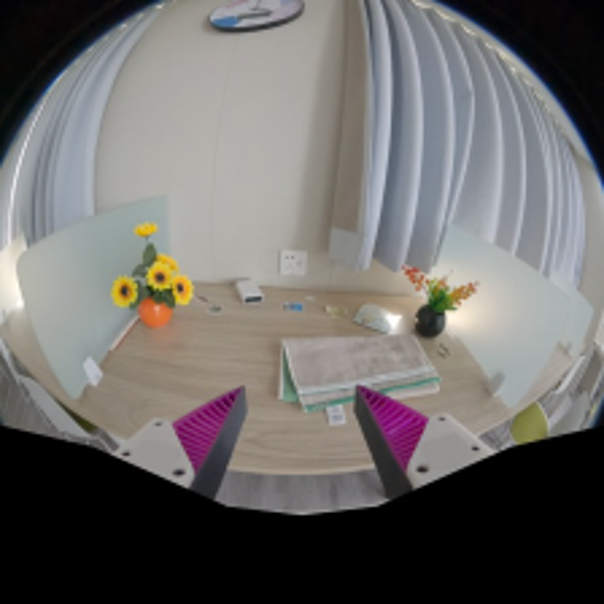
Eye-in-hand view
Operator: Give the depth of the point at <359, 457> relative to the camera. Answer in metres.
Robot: 0.323 m
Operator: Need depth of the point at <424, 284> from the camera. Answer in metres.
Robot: 0.605 m
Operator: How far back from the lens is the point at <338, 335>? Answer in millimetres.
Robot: 622 mm
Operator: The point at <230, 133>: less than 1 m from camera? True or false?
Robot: True
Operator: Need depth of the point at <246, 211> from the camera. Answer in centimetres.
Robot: 69.2 cm
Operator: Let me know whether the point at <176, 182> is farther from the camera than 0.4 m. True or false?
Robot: True
